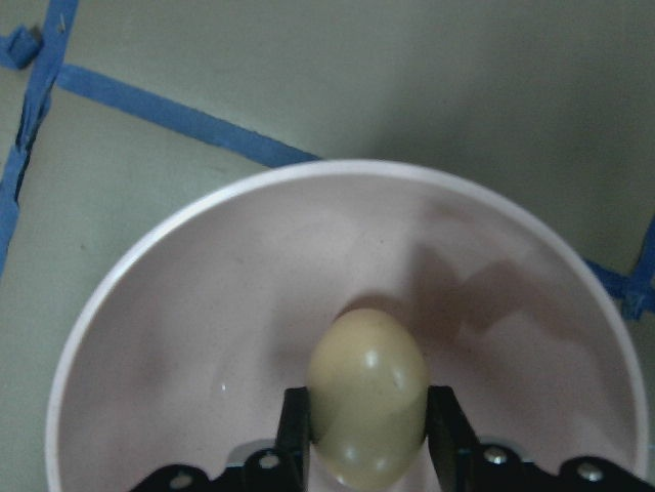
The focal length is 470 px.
Under 0.09 m from the camera, point <619, 237>?

no

What is the distance between the camera and point <379, 206> (metres)? Digits only.

0.151

Depth estimate for point <7, 41>, please. In metres, please. Digits only.

0.187

Compute the norm of the vector from point <279, 99> to point <379, 206>. In metres, please. Digits only.

0.070

